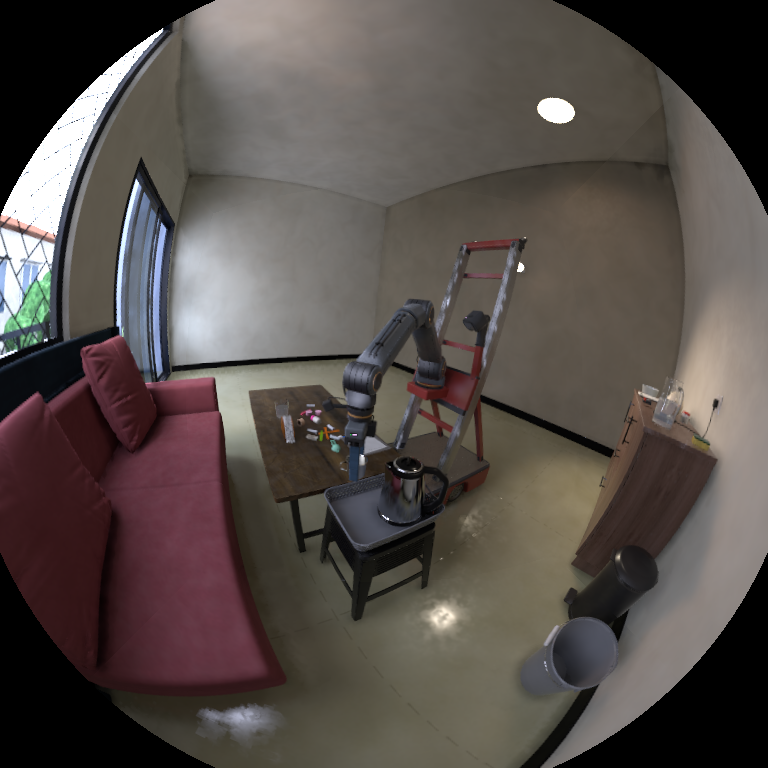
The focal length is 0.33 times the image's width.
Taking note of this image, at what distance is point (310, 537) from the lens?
1024 millimetres

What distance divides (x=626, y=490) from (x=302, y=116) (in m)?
4.00

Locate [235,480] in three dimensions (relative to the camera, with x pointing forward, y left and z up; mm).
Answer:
(1299, 919, -597)

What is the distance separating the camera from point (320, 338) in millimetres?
4538

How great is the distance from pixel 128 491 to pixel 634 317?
369.9cm

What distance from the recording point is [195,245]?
2731 mm

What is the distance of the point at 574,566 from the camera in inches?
31.21

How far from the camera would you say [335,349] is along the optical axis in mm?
4787

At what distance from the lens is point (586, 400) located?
2066 mm

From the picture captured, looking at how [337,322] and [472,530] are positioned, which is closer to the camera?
[472,530]

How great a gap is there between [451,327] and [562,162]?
2.88m

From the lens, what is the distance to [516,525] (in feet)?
3.78

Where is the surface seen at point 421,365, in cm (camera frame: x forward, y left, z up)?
(123.2, -18.4, 9.1)

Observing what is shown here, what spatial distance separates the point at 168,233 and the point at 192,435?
355.8cm

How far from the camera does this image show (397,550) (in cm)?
63.7

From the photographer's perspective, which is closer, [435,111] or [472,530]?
[472,530]

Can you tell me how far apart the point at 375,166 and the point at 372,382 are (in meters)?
3.90

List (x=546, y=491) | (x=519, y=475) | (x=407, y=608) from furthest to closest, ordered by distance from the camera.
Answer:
1. (x=519, y=475)
2. (x=546, y=491)
3. (x=407, y=608)

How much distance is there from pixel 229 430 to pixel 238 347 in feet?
7.81

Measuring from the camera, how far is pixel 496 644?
1.667 ft

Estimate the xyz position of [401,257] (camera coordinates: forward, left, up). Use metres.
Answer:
(4.230, -0.321, 2.319)

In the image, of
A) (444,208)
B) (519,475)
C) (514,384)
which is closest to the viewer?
(519,475)
